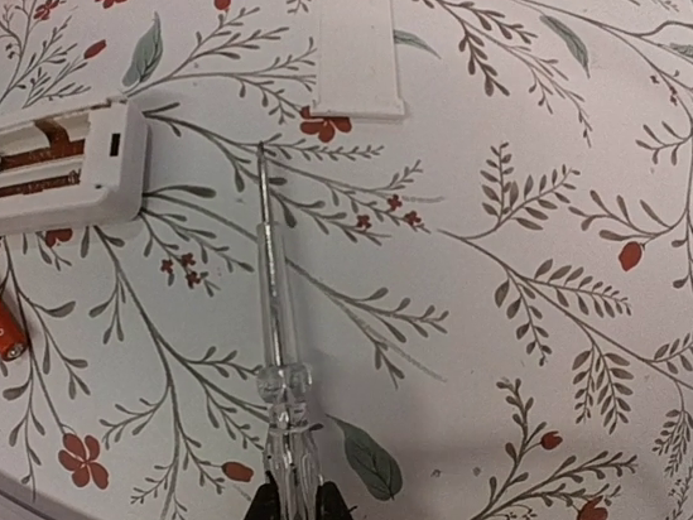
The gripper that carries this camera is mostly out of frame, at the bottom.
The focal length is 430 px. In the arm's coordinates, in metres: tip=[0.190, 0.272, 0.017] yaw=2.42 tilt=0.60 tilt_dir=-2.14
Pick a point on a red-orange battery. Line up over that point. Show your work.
Red-orange battery: at (9, 341)
Going straight down, the gripper lands at: (300, 488)
Gap right in the image ≈ -0.086 m
Gap up in the image ≈ 0.037 m
Image right, in the arm's axes = (cos(yaw), sin(yaw)) = (cos(2.42), sin(2.42)) = (-0.751, 0.661)
Image up, in the arm's axes = (-sin(yaw), cos(yaw)) = (-0.661, -0.751)
Move = gap right × image right + gap up × image up = -0.086 × (-0.751, 0.661) + 0.037 × (-0.661, -0.751) = (0.040, -0.085) m
Target = tip + move = (0.190, 0.272) + (0.040, -0.085) = (0.230, 0.187) m
Distance to move = √(0.040² + (-0.085)²) = 0.094 m
Lined up before moving (within 0.02 m)? 0.094 ≥ 0.02, so no
